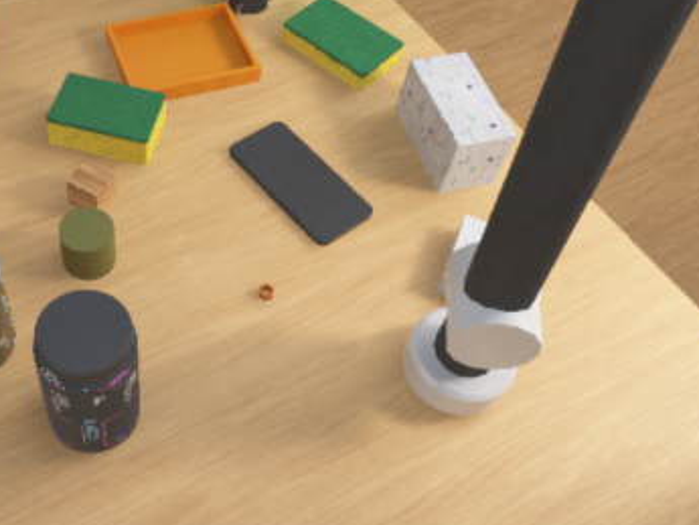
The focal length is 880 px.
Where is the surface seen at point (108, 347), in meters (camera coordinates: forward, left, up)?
(0.580, 0.163, -0.058)

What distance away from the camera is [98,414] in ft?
2.01

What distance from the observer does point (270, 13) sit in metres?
1.00

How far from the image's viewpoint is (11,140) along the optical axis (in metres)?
0.83

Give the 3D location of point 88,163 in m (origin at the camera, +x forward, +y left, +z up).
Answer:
(0.791, 0.243, 0.092)

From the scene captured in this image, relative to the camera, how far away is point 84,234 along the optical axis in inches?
28.87

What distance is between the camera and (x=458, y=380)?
2.410ft

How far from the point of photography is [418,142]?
90.7cm

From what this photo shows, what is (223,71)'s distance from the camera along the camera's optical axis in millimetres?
907

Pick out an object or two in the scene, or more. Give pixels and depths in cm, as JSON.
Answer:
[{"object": "phone", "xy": [300, 183], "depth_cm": 85.6}, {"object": "sponge", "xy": [106, 118], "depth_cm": 81.9}]

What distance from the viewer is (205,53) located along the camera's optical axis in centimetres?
94.2
